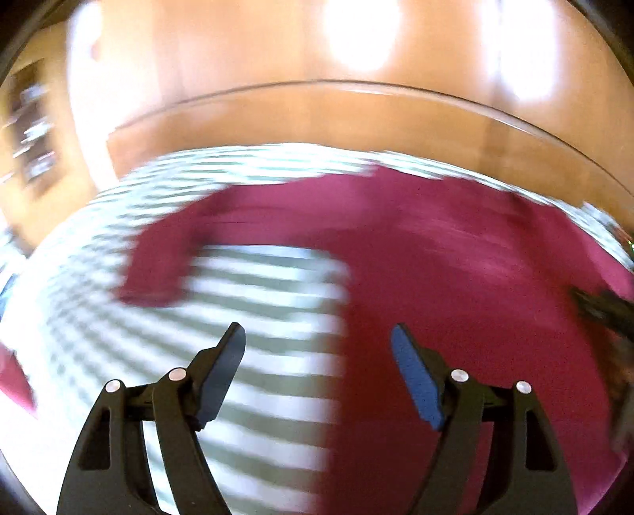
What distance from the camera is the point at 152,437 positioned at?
107 millimetres

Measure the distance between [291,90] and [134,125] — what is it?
53.0 cm

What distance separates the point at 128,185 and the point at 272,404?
56.9cm

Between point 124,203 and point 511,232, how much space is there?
0.627 meters

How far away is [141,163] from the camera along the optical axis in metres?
0.602

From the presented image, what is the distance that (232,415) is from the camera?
12.7 cm

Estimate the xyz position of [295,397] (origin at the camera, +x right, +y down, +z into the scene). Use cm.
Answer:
(-1.3, 8.0, 13.6)

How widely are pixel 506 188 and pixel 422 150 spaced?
0.623 ft

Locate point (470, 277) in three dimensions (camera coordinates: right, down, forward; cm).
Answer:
(13.9, 1.0, 19.1)

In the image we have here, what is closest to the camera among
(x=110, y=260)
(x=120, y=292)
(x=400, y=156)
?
(x=120, y=292)

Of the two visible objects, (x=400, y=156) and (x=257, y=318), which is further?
(x=400, y=156)

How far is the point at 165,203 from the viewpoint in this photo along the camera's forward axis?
1.095 feet

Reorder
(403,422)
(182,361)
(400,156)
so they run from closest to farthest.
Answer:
(403,422) → (182,361) → (400,156)

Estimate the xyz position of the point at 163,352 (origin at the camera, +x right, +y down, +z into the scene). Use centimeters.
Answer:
(-12.2, 6.9, 16.0)

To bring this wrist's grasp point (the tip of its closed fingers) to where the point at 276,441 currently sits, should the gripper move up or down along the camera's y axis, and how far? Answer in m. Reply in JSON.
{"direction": "down", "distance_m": 0.066}

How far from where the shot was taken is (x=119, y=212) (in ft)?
1.111

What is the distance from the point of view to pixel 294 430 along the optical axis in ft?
0.392

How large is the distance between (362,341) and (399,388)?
0.042 m

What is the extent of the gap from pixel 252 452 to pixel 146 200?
16.83 inches

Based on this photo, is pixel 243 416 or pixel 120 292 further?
pixel 120 292

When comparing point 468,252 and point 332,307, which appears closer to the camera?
point 332,307

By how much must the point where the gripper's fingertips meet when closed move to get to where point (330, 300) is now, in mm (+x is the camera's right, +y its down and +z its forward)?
(11, -8, 57)

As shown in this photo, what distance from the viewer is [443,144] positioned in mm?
413

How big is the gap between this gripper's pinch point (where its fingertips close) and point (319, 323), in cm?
4.5

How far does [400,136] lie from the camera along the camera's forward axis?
16.91 inches

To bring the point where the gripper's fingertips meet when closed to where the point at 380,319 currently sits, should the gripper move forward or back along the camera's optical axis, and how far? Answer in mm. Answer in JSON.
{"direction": "forward", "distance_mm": 40}

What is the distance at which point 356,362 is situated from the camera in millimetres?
151
